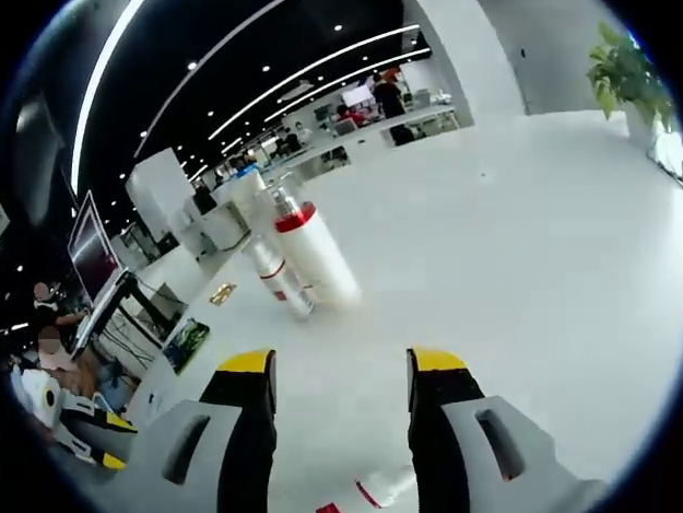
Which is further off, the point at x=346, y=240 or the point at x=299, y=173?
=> the point at x=299, y=173
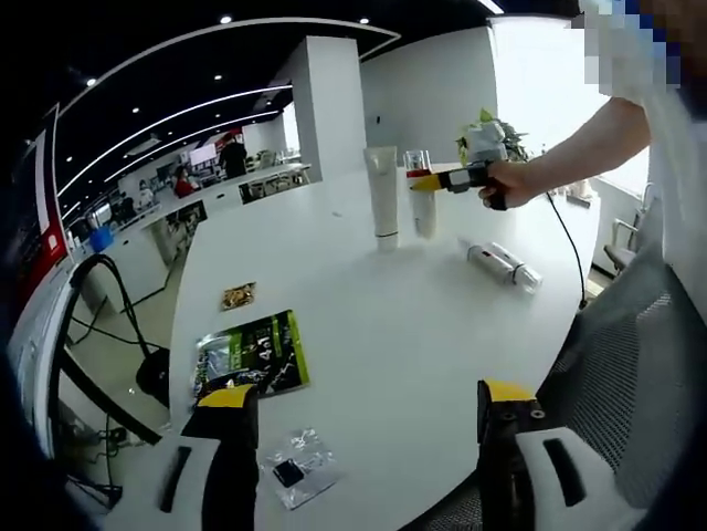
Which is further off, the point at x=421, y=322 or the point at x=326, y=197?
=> the point at x=326, y=197
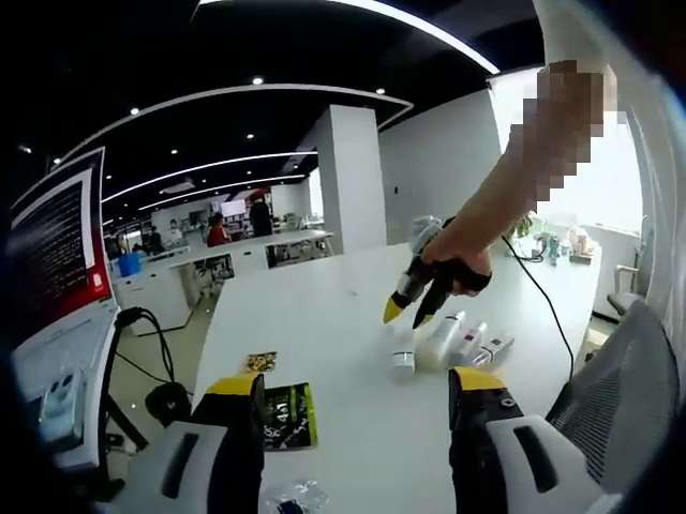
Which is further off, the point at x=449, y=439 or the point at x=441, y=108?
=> the point at x=441, y=108
